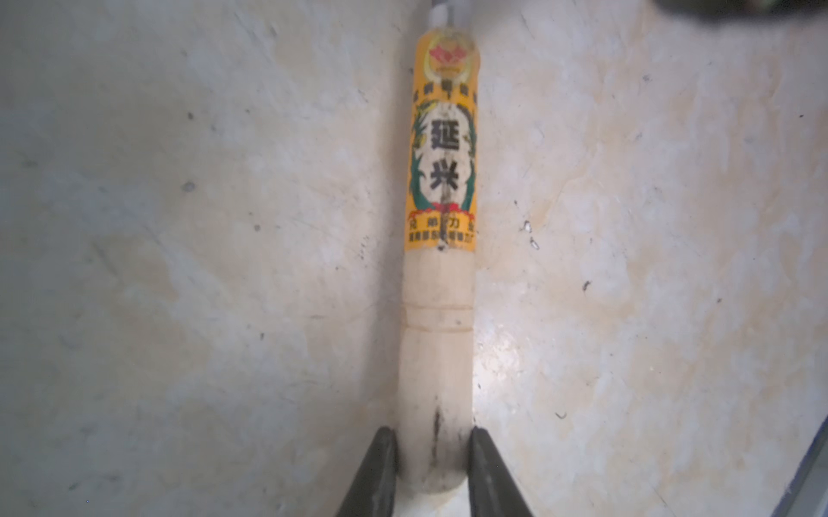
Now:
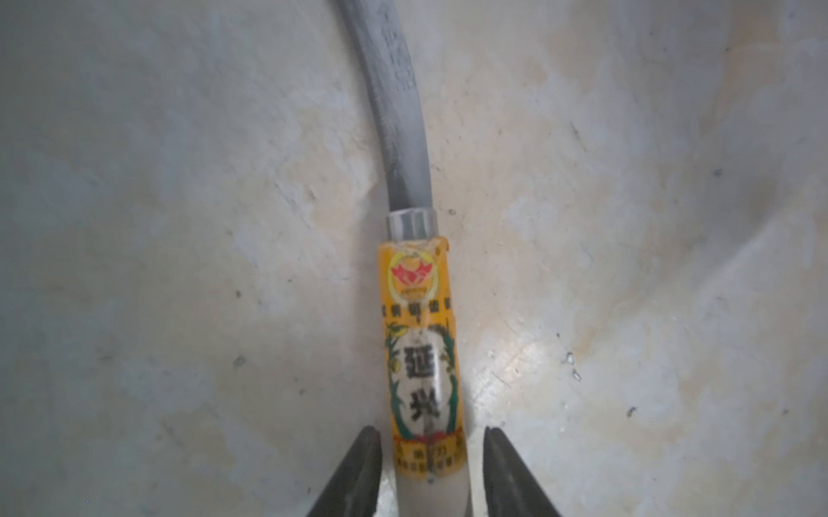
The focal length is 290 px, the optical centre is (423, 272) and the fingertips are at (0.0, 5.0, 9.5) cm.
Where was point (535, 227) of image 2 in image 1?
[490, 98]
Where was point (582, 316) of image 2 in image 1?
[537, 187]
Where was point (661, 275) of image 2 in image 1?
[605, 160]
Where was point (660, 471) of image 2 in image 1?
[615, 347]
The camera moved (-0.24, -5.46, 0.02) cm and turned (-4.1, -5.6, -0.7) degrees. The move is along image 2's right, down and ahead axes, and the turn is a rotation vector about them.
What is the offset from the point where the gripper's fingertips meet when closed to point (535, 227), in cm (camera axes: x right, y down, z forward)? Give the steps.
In image 1: (490, 98)
Lens distortion: small
With the camera's turn undone = (490, 98) rotated by (4.1, 5.6, 0.7) degrees = (527, 64)
Disparity in y = 64 - 227 = -163 px
Pixels from centre = 64 - 272 = -208 px
Depth = (focal length · move down - pixels from centre · move ahead) / disparity = (290 · (-5.46) - (-208) · 0.02) / (-163) = (-1583.4 - (-4.16)) / (-163) = -1579.24 / (-163) = 9.7 cm
Right of the camera = (x - centre x) · depth / focal length = (535 - 423) · 9.7 / 290 = 3.7 cm
Down from the camera = (y - centre y) · depth / focal length = (227 - 272) · 9.7 / 290 = -1.5 cm
Offset = (right, down, depth) - fingertips = (3.7, -1.5, 9.7) - (0.0, 5.0, 9.5) = (3.7, -6.5, 0.2) cm
Would closing now pinch that exact spot? no
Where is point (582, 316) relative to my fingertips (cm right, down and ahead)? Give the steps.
In image 1: (537, 187)
Lens distortion: small
With the camera's turn undone = (537, 187) rotated by (4.1, 5.6, 0.7) degrees = (576, 161)
Disparity in y = 161 - 316 = -155 px
Pixels from centre = 161 - 272 = -111 px
Depth = (focal length · move down - pixels from centre · move ahead) / disparity = (290 · (-5.46) - (-111) · 0.02) / (-155) = (-1583.4 - (-2.22)) / (-155) = -1581.18 / (-155) = 10.2 cm
Right of the camera = (x - centre x) · depth / focal length = (582 - 423) · 10.2 / 290 = 5.6 cm
Down from the camera = (y - centre y) · depth / focal length = (316 - 272) · 10.2 / 290 = 1.5 cm
Offset = (right, down, depth) - fingertips = (5.6, 1.5, 10.2) - (0.0, 5.0, 9.5) = (5.6, -3.5, 0.7) cm
Would closing now pinch that exact spot? no
